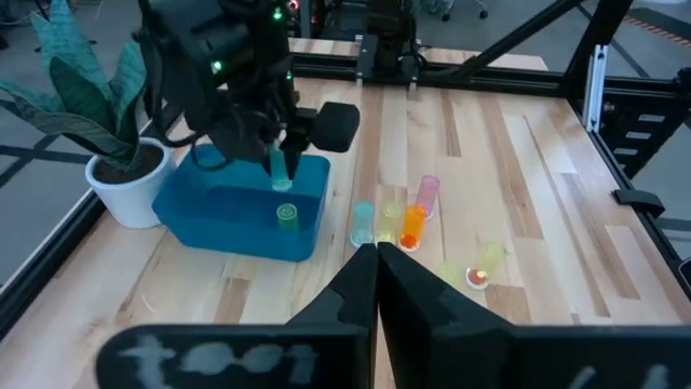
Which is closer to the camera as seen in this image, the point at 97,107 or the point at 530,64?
the point at 97,107

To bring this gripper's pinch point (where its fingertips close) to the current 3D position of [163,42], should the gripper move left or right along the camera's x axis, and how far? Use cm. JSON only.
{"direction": "left", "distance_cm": 13.5}

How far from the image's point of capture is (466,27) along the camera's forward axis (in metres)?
2.954

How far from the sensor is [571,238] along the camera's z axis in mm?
450

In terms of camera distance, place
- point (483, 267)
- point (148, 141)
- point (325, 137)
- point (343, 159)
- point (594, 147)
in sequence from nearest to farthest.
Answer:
point (325, 137) < point (483, 267) < point (148, 141) < point (343, 159) < point (594, 147)

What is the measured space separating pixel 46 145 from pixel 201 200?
1.984m

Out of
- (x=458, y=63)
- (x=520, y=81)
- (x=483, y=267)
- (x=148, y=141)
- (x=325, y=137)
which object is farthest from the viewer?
(x=458, y=63)

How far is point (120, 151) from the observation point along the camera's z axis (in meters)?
0.384

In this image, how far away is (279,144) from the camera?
0.376 meters

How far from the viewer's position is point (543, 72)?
719mm

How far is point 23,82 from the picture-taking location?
2.263m

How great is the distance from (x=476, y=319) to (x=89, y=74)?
0.438m

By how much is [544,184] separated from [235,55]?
18.26 inches

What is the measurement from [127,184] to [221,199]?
0.372 feet

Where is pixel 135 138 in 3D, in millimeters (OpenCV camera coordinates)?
(-242, -67, 395)

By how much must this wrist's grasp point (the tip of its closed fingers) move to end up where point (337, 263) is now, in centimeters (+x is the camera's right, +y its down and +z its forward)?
(-2.2, 5.8, 30.5)

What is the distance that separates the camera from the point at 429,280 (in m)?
0.078

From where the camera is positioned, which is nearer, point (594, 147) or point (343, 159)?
point (343, 159)

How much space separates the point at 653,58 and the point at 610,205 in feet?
10.763

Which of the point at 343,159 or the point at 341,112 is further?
the point at 343,159

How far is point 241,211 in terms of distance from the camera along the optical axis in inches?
18.23

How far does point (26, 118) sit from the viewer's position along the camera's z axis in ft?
0.984

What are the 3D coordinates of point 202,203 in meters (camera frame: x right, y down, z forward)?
(-0.195, 0.008, 0.469)

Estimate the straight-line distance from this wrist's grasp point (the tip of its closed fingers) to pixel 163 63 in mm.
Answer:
226

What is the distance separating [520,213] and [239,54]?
15.93 inches

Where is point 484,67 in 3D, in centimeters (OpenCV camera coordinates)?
(27.0, -25.8, 68.9)

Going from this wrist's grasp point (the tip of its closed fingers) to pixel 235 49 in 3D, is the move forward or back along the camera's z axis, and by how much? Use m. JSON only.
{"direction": "forward", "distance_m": 0.156}
